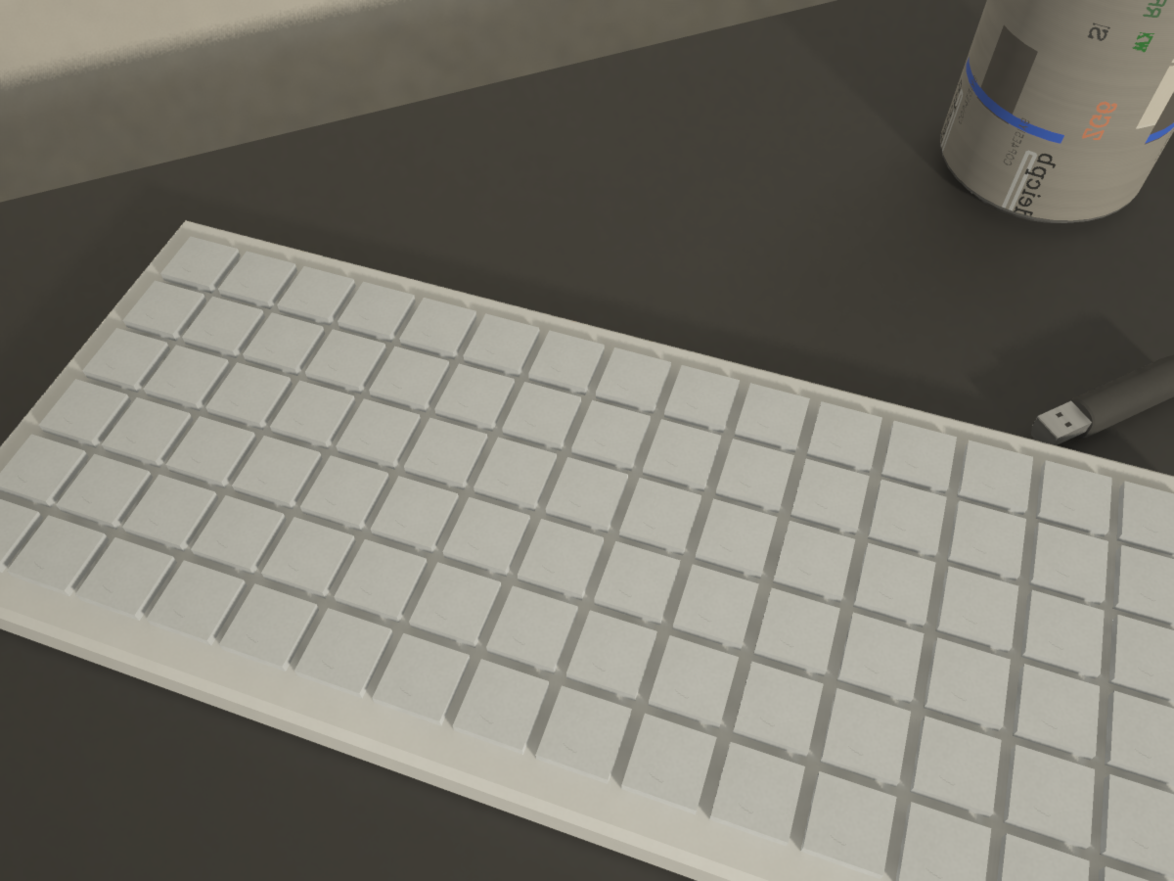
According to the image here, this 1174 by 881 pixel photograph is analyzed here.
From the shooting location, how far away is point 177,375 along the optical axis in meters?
0.27

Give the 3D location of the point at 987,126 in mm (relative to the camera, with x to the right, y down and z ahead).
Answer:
(123, -97, 310)

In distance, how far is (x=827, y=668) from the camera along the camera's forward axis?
22.5 cm

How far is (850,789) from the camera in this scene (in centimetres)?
20.7

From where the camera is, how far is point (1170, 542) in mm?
240

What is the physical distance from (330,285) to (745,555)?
141 mm

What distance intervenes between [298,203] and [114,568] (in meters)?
0.14

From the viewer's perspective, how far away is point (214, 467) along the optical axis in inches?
9.97

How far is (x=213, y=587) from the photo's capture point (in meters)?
0.23

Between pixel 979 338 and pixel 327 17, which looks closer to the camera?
pixel 979 338

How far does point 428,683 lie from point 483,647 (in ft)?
0.05

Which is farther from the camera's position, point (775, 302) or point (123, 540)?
point (775, 302)

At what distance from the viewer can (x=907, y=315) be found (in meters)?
0.30

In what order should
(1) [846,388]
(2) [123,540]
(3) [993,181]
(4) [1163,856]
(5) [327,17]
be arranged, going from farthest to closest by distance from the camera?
(5) [327,17] → (3) [993,181] → (1) [846,388] → (2) [123,540] → (4) [1163,856]

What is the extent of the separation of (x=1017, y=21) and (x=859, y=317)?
92 millimetres

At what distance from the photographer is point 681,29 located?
1.885 ft

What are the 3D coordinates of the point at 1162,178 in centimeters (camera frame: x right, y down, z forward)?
(19.3, -8.8, 33.8)
